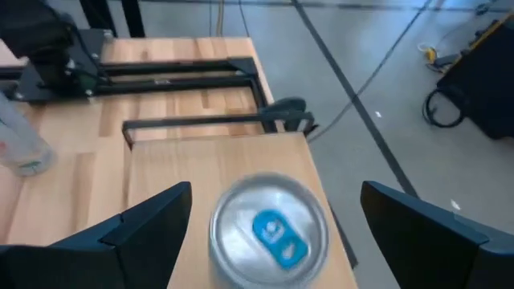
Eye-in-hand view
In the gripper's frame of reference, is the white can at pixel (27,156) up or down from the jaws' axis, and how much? Down by 8.5 centimeters
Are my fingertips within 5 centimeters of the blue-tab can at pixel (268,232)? Yes
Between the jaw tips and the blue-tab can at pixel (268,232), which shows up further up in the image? The jaw tips
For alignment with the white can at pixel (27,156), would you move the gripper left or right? Left
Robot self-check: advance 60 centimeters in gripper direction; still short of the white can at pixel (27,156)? No
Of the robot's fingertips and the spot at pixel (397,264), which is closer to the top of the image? The robot's fingertips
